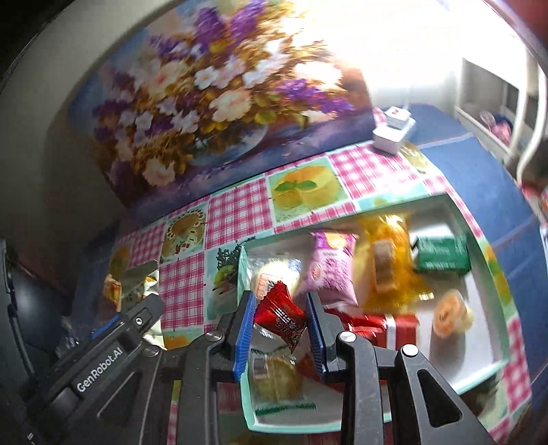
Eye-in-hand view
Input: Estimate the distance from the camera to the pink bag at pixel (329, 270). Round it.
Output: Looks like 20 cm.
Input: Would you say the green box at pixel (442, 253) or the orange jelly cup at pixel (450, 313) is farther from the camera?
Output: That's the green box.
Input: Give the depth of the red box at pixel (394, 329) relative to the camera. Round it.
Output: I'd estimate 16 cm.
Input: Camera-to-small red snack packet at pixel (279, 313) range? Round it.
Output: 12 cm, roughly.
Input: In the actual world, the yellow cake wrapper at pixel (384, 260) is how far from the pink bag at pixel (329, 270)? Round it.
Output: I'd say 6 cm.
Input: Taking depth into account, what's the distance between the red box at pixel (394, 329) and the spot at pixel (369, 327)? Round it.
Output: It comes to 3 cm.
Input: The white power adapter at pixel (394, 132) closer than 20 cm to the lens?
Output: no
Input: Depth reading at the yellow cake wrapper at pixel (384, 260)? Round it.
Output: Estimated at 19 cm.
